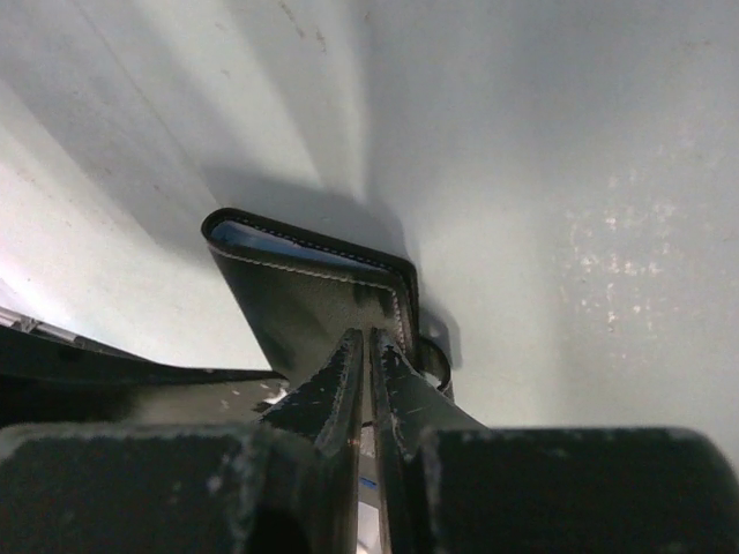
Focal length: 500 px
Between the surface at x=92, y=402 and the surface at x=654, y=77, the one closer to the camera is the surface at x=654, y=77.
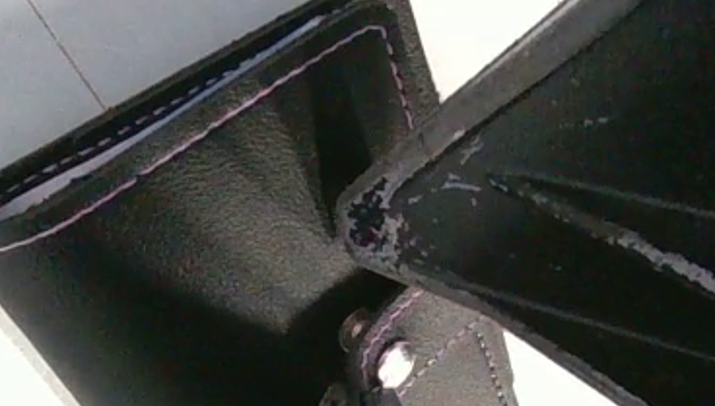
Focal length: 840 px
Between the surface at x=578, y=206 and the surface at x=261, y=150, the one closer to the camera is the surface at x=578, y=206.
